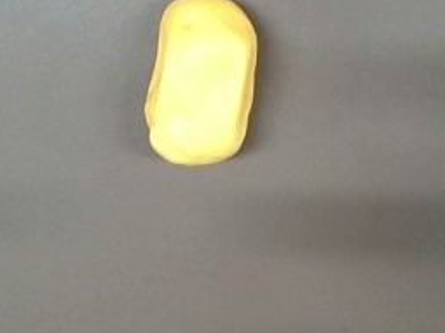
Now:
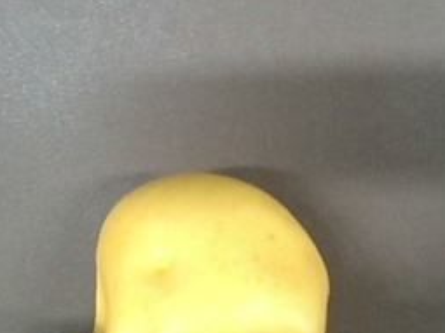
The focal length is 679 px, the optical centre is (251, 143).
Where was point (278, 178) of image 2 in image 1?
[254, 3]
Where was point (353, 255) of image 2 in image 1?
[286, 41]
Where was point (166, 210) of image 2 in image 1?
[204, 2]
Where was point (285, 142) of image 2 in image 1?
out of view
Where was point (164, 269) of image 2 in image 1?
[202, 24]
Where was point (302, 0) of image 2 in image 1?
out of view
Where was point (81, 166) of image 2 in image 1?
out of view
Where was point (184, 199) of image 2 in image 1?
out of view
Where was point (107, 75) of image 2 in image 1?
out of view
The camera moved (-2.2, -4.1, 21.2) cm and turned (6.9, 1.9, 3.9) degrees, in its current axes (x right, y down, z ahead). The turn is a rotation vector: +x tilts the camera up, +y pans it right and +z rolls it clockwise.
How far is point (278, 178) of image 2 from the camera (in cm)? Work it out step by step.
Match in image 1: (254, 3)
Lens distortion: small
With the camera's turn undone = (254, 3) rotated by (-6.9, -1.9, -3.9) degrees = (225, 87)
Disparity in y = 87 - 178 = -91 px
Pixels from centre = 87 - 143 = -56 px
Depth = (focal length · move down - pixels from centre · move ahead) / disparity = (679 · (-4.1) - (-56) · 21.2) / (-91) = (-2783.9 - (-1187.2)) / (-91) = -1596.7 / (-91) = 17.5 cm
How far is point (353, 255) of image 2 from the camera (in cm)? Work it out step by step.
Match in image 1: (286, 41)
Lens distortion: small
With the camera's turn undone = (286, 41) rotated by (-6.9, -1.9, -3.9) degrees = (259, 122)
Disparity in y = 122 - 255 = -133 px
Pixels from centre = 122 - 143 = -21 px
Depth = (focal length · move down - pixels from centre · move ahead) / disparity = (679 · (-4.1) - (-21) · 21.2) / (-133) = (-2783.9 - (-445.2)) / (-133) = -2338.7 / (-133) = 17.6 cm
